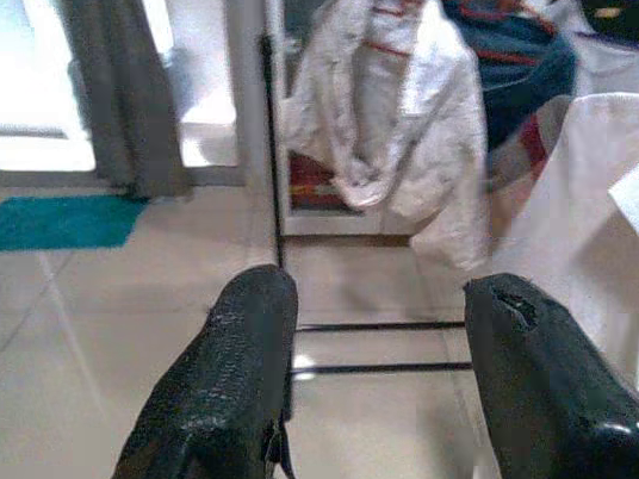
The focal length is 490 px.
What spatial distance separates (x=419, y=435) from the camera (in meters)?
0.905

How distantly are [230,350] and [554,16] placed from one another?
905mm

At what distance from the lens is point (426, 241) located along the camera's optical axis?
841mm

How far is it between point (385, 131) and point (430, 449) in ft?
1.907

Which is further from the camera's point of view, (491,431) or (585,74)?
(585,74)

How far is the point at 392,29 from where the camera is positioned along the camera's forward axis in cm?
72.4

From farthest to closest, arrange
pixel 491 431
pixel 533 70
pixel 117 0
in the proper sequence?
pixel 117 0, pixel 533 70, pixel 491 431

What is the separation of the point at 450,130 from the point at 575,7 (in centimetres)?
30.6

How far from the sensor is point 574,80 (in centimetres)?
66.4

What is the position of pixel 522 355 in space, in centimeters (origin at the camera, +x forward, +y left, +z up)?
(7.0, -3.0, -1.7)

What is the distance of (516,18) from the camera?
2.307ft

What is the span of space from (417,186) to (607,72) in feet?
1.170

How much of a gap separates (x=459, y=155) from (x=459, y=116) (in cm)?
6.0

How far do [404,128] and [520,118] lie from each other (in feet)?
0.587

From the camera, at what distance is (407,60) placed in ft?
2.334

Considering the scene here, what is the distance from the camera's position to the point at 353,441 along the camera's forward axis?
89.7cm

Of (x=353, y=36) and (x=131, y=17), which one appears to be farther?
(x=131, y=17)

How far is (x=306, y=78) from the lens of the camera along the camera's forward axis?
87.4 centimetres

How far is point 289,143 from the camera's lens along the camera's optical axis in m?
0.957

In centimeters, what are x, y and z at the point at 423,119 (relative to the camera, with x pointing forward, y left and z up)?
(70.9, -15.2, 17.4)

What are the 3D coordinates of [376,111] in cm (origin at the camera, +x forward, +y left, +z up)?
(76.2, -8.8, 19.9)

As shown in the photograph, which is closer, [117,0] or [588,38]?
[588,38]

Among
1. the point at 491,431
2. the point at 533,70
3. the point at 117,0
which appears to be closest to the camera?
the point at 491,431
